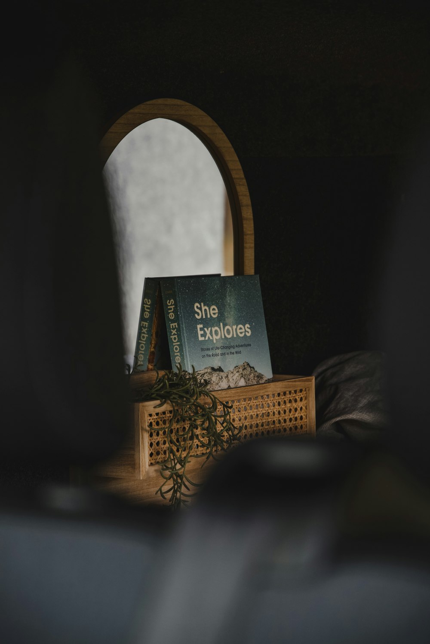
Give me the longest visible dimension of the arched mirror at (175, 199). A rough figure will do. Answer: approximately 56 cm
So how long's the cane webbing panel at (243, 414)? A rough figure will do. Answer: approximately 33 cm
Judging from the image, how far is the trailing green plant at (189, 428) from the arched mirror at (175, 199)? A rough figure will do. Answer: approximately 54 cm
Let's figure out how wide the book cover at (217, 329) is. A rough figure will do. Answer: approximately 23 cm
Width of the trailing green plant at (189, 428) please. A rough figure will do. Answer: approximately 21 cm
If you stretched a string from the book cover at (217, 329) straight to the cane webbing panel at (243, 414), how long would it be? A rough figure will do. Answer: approximately 18 cm
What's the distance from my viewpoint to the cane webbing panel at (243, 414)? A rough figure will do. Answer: approximately 255 cm
